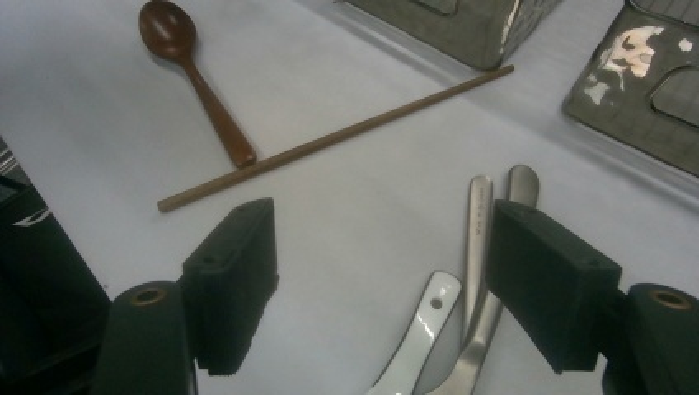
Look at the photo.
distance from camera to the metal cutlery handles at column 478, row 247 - 7.7 inches
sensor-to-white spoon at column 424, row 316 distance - 7.2 inches
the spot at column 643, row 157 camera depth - 8.2 inches
